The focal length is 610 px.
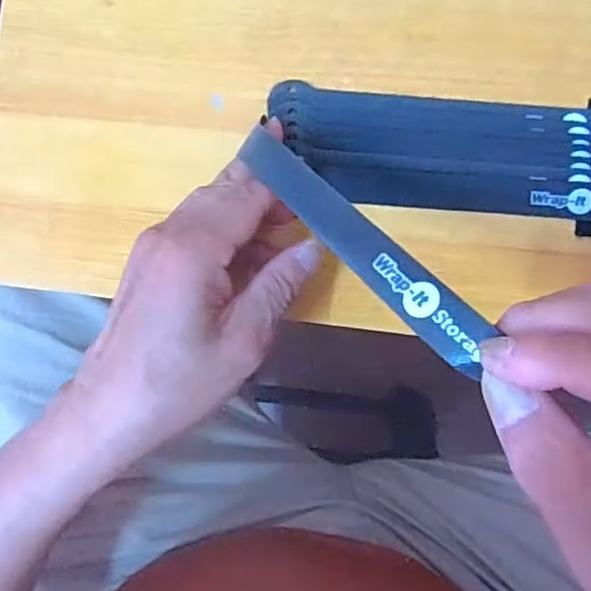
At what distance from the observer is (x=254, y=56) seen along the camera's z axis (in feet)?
1.05

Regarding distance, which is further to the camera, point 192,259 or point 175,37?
point 175,37

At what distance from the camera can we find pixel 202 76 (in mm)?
323

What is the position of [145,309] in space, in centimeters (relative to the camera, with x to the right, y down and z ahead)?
(-6.6, 0.4, 25.9)

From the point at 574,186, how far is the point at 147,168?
0.23 meters

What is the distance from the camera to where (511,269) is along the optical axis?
329 millimetres

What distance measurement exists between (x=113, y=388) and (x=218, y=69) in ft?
0.59

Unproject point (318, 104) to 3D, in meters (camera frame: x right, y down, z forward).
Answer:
(0.011, -0.105, 0.320)

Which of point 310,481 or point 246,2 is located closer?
point 246,2

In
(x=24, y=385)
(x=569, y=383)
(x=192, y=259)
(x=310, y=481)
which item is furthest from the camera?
(x=310, y=481)

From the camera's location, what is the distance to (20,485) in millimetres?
265

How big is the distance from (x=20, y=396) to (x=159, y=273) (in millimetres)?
184

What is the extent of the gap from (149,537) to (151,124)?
0.25m

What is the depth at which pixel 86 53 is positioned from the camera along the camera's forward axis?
32.2 centimetres

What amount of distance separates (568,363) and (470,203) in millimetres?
157

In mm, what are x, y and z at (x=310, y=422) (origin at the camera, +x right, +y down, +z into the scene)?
(8, 91, 478)

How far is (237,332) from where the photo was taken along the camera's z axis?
10.41 inches

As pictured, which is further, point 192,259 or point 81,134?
point 81,134

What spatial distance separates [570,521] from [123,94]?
28.1 cm

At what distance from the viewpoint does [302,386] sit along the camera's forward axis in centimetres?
47.9

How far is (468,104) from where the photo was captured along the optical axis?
321mm

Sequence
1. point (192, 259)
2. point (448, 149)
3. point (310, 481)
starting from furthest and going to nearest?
1. point (310, 481)
2. point (448, 149)
3. point (192, 259)

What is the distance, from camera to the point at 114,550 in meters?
0.38
